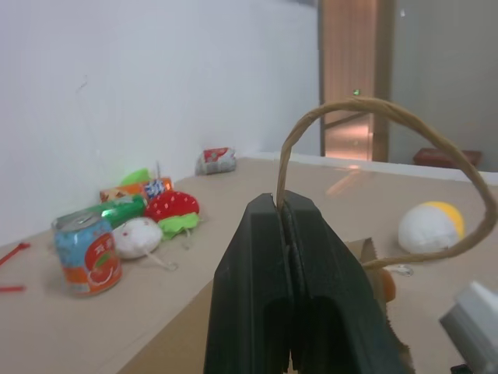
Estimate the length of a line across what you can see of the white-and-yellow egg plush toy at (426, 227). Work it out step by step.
Real span ~ 8.1 cm
Edge pixels: (398, 227), (464, 227)
Span in the image = 464 - 398 = 66 px
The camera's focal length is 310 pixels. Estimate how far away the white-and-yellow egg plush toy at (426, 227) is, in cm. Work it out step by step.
Distance = focal length * real span / span in the image = 310 * 8.1 / 66 = 38.0 cm
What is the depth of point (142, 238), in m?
0.429
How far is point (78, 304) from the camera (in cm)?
35.9
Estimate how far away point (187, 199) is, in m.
0.529
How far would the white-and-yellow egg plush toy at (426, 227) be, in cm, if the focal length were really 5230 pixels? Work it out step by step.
Distance = focal length * real span / span in the image = 5230 * 8.1 / 66 = 641.9 cm
